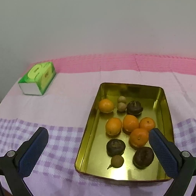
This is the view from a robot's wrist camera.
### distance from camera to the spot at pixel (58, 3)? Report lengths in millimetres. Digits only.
376

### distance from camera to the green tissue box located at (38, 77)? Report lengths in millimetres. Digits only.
359

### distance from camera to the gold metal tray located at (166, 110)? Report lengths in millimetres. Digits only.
249

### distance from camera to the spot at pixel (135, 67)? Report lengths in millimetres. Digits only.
451

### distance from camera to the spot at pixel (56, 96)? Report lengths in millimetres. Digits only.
371

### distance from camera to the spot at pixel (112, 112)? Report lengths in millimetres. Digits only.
308

